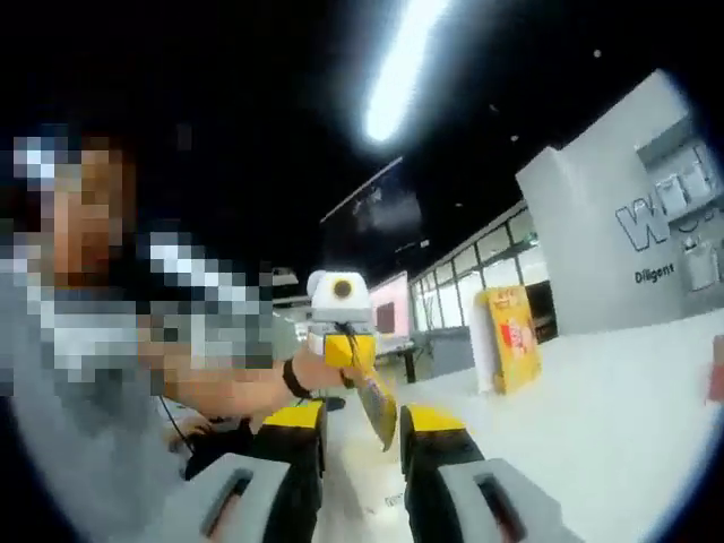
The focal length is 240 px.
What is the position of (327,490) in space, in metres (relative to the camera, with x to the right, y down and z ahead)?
(-0.045, 0.242, 0.216)

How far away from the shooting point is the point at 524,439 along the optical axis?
237 mm

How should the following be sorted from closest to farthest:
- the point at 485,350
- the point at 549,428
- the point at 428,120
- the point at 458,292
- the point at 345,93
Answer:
the point at 549,428
the point at 485,350
the point at 345,93
the point at 428,120
the point at 458,292

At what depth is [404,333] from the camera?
80.4cm

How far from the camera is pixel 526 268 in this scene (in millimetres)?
3283

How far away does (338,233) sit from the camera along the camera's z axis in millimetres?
1062

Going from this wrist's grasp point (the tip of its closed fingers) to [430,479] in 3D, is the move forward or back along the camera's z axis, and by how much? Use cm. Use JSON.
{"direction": "back", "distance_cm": 7.4}

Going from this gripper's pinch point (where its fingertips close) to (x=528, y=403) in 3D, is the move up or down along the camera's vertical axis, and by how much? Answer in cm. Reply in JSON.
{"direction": "down", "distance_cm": 15.8}

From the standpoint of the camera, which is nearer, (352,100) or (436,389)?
(436,389)

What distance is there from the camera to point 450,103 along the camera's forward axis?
1.616m

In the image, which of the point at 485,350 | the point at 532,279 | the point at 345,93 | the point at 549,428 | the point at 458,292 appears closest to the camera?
the point at 549,428

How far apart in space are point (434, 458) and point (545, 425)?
349 millimetres

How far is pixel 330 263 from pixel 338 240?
118mm

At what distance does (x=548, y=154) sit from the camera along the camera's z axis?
1.818 metres

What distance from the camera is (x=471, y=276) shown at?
463.7cm

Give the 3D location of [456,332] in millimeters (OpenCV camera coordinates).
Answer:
(1874, 798, 4569)

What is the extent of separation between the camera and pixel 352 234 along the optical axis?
0.986 m

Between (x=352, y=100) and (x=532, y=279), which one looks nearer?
(x=352, y=100)

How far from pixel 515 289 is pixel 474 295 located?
0.421 ft

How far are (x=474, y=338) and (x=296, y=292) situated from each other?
4.818 meters

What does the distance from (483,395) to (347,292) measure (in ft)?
1.359

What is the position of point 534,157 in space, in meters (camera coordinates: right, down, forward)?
(2.106, -1.672, 2.039)

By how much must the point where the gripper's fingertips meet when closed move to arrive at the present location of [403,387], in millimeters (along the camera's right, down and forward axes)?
(111, 242, 575)

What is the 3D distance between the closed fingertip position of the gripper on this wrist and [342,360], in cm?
7.2

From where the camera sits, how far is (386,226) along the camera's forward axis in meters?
0.836

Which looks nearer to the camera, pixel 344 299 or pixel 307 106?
pixel 344 299

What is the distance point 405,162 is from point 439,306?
4916mm
